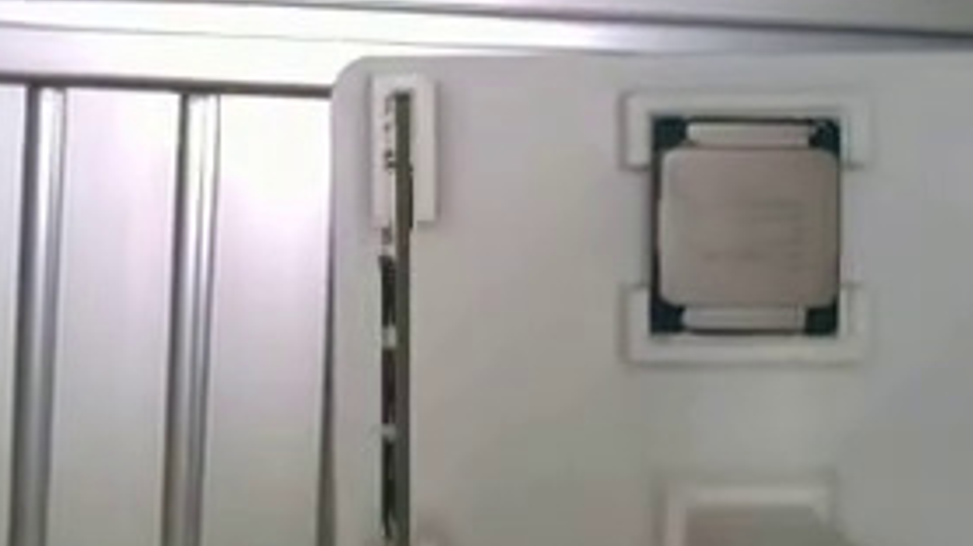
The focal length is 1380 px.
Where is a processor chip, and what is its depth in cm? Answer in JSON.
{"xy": [743, 187], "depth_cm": 32.7}
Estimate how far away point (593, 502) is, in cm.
34.0
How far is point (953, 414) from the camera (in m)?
0.337
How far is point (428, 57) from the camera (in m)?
0.344
